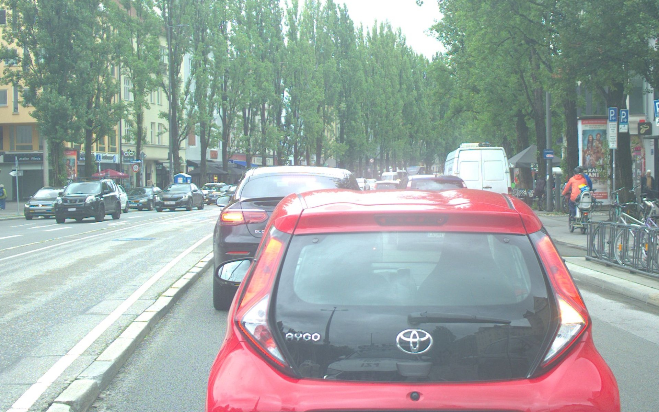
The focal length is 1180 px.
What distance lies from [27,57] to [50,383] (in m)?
70.4

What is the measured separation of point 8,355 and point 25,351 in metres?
0.28

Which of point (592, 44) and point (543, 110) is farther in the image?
point (543, 110)

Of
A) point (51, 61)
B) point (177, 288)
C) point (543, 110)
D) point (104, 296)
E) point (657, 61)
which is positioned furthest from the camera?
point (51, 61)

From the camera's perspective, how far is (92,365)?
28.8ft

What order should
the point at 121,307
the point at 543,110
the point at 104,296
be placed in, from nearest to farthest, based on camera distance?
1. the point at 121,307
2. the point at 104,296
3. the point at 543,110

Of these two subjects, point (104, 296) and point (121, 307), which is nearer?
point (121, 307)

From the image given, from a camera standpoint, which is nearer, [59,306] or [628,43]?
[59,306]

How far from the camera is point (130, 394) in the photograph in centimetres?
829

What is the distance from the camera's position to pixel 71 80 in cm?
7501

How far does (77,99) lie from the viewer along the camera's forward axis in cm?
7340

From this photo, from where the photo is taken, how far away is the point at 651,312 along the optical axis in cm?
1407

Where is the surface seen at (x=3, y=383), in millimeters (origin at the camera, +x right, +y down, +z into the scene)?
(-2282, 1272, 8279)

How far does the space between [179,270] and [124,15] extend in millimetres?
64601

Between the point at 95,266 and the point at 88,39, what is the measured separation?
193 feet

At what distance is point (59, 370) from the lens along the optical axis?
8.62m

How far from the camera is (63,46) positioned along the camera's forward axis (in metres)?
74.2

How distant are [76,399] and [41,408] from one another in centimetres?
27

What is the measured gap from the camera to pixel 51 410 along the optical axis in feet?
24.1

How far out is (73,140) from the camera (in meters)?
76.3

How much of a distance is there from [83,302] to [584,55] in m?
22.1

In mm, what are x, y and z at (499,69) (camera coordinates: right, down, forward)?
(7626, -5832, 52085)

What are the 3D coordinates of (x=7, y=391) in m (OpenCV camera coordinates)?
(-2.15, 1.27, 7.91)
